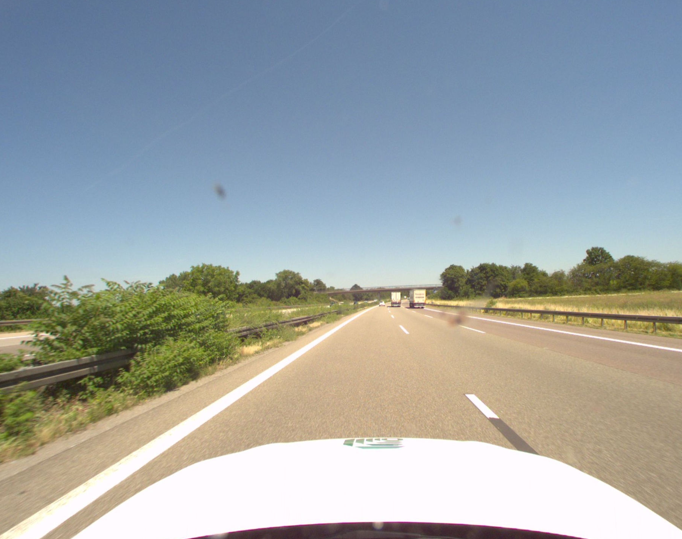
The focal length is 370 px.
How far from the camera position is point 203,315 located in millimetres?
9751

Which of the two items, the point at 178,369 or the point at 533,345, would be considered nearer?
the point at 178,369

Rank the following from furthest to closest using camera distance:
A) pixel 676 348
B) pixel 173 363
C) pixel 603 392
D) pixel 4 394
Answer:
pixel 676 348, pixel 173 363, pixel 603 392, pixel 4 394

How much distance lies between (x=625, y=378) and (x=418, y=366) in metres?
4.11

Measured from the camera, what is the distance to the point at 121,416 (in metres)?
5.31

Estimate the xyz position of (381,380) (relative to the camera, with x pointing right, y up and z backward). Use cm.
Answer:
(81, -214, -699)

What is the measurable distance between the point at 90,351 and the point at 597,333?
18.9m

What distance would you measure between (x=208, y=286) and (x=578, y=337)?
5296cm

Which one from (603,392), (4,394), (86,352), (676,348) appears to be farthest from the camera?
(676,348)

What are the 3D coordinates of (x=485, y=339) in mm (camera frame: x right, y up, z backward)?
(5854, -2780, -14173)

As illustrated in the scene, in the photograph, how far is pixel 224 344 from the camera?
978 centimetres

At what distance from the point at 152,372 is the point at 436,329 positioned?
51.2ft

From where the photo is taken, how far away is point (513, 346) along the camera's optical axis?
11.8 m

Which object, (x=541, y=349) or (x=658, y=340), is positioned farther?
(x=658, y=340)

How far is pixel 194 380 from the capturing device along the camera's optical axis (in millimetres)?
7691

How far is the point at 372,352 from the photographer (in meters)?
11.0

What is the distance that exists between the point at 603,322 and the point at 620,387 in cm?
2037

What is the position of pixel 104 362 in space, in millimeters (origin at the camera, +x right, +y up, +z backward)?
(-4189, -1659, -6768)

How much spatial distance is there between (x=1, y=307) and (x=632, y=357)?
3588 cm

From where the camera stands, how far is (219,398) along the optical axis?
593 centimetres

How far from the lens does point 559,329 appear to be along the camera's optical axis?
18296mm

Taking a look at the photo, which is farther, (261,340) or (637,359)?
(261,340)

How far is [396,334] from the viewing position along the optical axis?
1709cm
